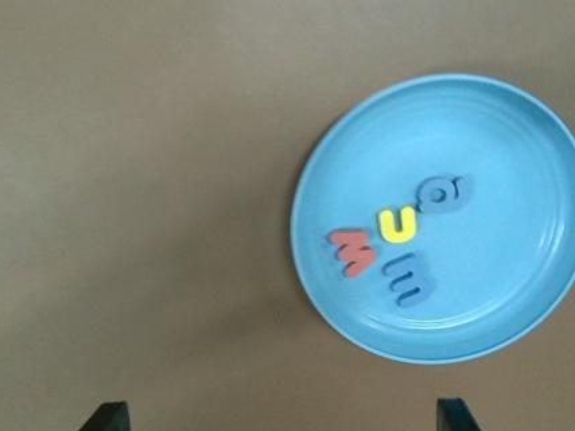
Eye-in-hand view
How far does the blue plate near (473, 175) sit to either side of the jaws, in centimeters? right by 11.6 cm
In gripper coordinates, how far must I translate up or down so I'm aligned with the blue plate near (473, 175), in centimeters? up by 6.6 cm
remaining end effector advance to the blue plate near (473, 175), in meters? about 0.193 m
